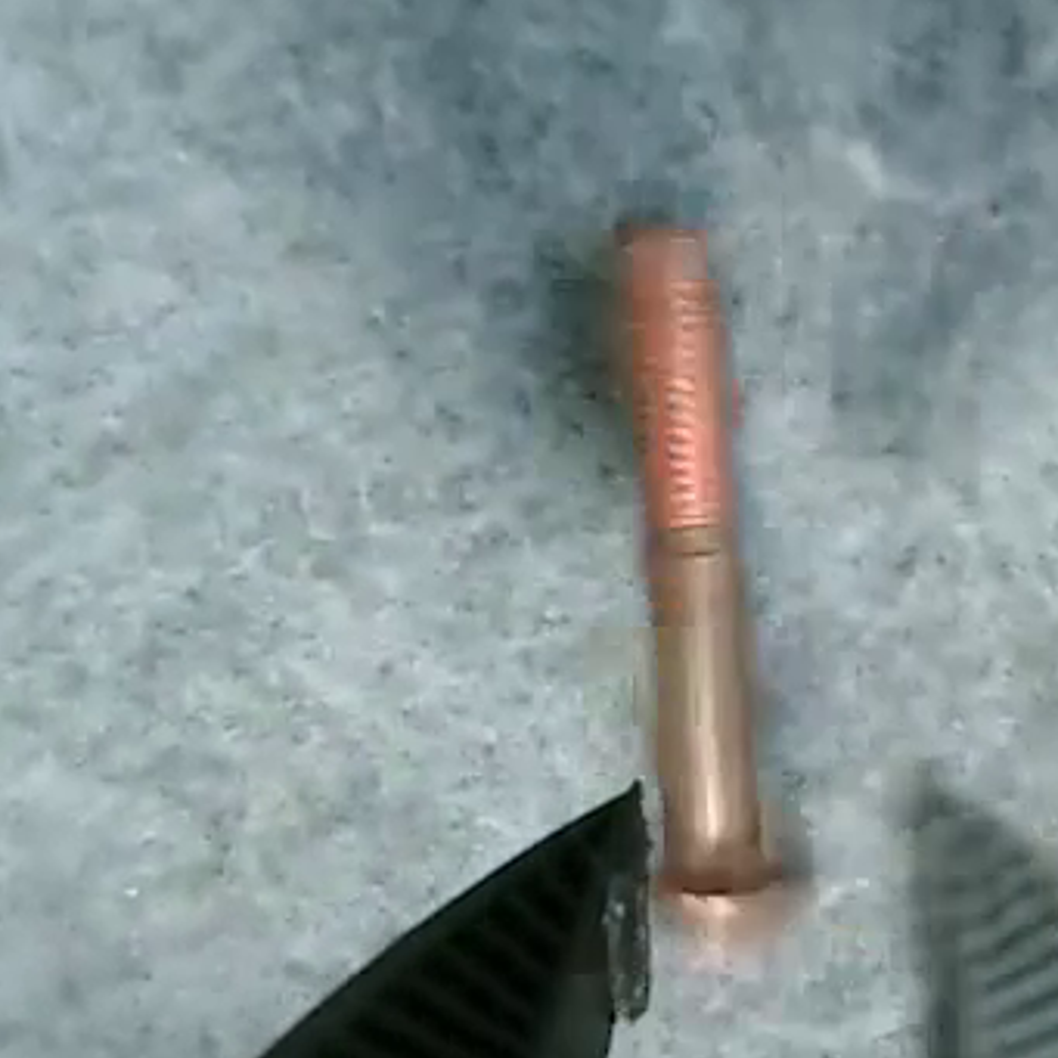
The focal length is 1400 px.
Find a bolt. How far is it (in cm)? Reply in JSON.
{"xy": [681, 501], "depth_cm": 13.9}
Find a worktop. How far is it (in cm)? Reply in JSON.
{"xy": [116, 501], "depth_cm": 13.3}
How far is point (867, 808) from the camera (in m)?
0.162
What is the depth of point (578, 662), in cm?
14.8
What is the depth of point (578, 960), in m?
0.111
